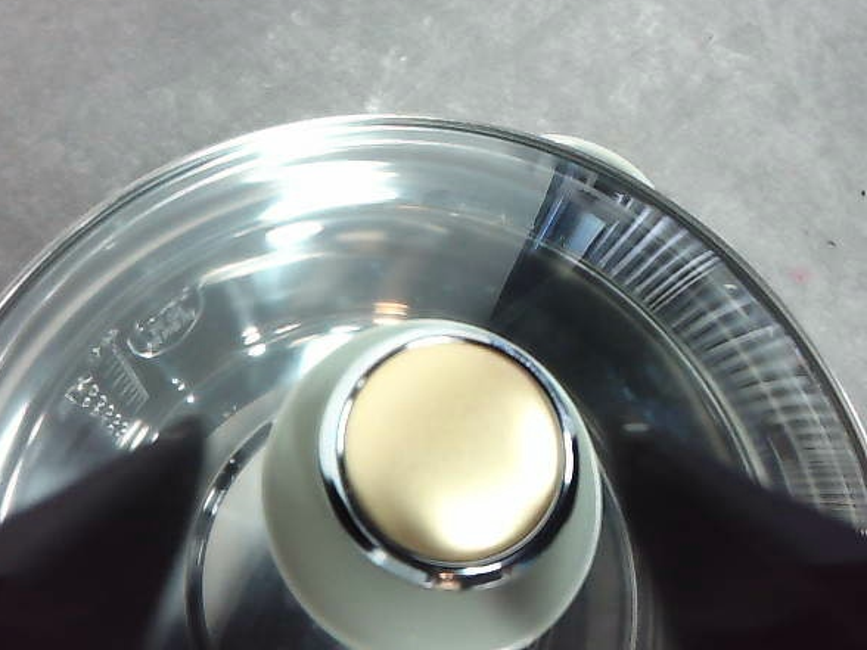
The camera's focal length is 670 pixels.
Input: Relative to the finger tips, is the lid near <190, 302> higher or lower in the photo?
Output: Higher
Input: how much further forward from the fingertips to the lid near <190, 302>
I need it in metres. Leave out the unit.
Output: 0.069
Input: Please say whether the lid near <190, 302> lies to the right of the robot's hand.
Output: No
